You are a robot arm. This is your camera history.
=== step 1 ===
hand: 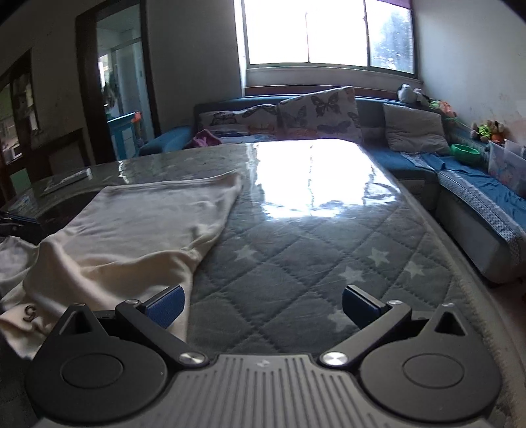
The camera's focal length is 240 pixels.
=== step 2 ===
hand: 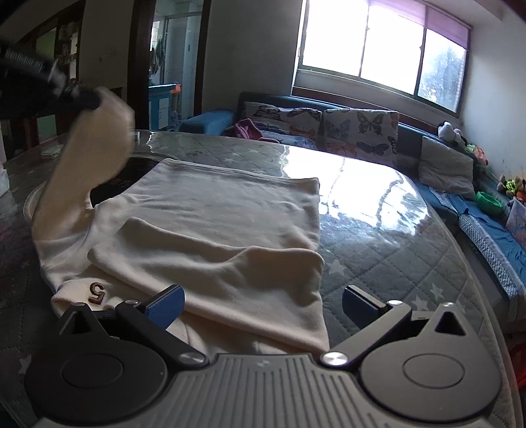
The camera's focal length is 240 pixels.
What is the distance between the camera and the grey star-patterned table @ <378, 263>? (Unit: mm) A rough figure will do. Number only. 255
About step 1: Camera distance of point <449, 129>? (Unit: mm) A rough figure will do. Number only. 1605
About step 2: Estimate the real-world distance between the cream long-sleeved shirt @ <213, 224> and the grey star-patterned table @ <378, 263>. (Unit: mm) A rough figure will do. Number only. 193
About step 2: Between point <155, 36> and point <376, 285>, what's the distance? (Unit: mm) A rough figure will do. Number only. 4114
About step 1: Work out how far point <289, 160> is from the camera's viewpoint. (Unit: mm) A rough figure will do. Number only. 451
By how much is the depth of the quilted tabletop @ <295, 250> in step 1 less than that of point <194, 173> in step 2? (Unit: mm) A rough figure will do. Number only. 158
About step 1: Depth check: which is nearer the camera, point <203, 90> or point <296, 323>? point <296, 323>
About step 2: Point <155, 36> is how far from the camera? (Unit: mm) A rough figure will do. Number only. 2517
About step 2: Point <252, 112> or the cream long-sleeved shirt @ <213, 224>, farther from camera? point <252, 112>
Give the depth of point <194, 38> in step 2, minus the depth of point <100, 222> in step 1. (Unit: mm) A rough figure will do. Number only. 2845
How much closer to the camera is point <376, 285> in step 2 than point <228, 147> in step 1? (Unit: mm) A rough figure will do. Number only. 349
